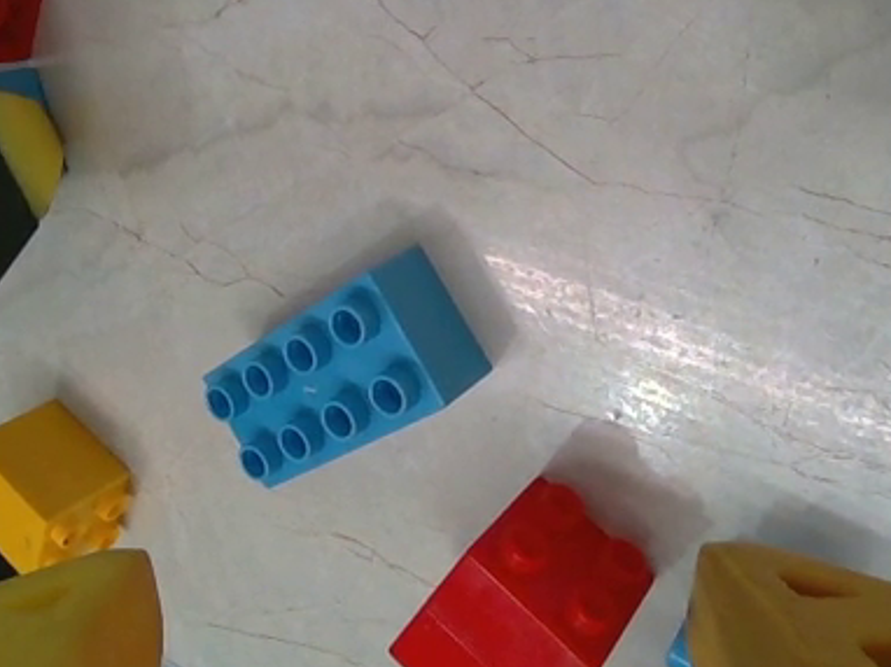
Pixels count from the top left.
1. With left and right reversed by mistake, which of the small blue plastic brick near x=383, y=353 or the yellow-orange brick near x=47, y=493 would be picked as 'the one on the left'?
the small blue plastic brick
2. On a slide of this picture viewed from its reverse side, which way from the small blue plastic brick near x=383, y=353 is the yellow-orange brick near x=47, y=493, right or left?
right
3. A scanner reads this picture one horizontal line at a time, beginning with the top line. Which of the small blue plastic brick near x=383, y=353 or the yellow-orange brick near x=47, y=493 does it reach first?
the small blue plastic brick
